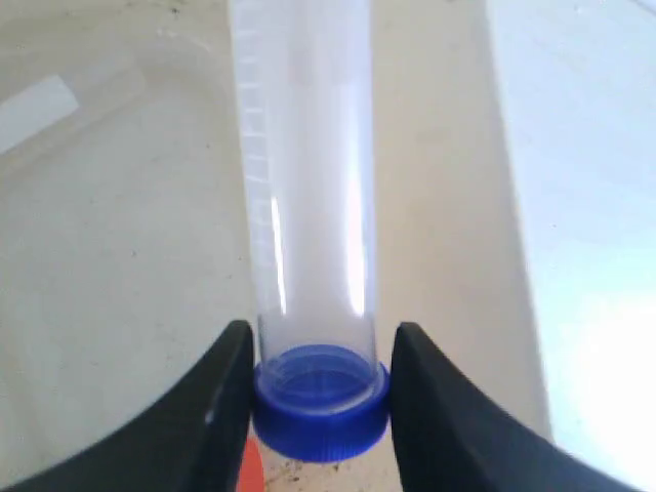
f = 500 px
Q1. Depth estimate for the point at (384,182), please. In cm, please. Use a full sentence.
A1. In this image, the depth of the point at (384,182) is roughly 27.6 centimeters.

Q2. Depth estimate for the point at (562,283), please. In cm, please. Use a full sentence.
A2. In this image, the depth of the point at (562,283) is roughly 32.7 centimeters.

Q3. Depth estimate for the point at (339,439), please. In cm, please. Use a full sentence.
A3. In this image, the depth of the point at (339,439) is roughly 10.0 centimeters.

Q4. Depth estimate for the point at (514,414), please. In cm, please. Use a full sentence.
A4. In this image, the depth of the point at (514,414) is roughly 31.4 centimeters.

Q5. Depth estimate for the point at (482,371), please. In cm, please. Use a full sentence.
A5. In this image, the depth of the point at (482,371) is roughly 30.7 centimeters.

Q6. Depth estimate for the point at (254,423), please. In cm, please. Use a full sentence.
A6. In this image, the depth of the point at (254,423) is roughly 10.8 centimeters.

